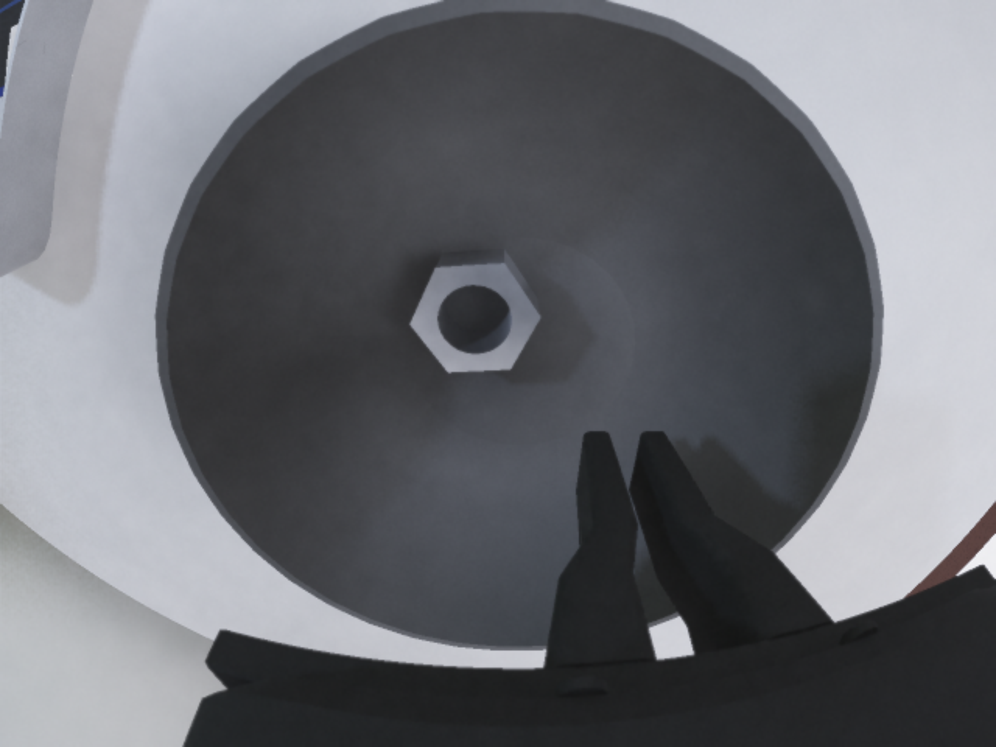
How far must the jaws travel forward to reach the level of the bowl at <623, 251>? 3 centimeters.
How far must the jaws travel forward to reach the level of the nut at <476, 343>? 3 centimeters.
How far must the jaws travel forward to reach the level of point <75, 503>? 4 centimeters.
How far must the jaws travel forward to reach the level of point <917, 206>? 4 centimeters.
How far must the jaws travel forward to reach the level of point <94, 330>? 4 centimeters.
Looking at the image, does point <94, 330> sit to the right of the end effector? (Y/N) N.
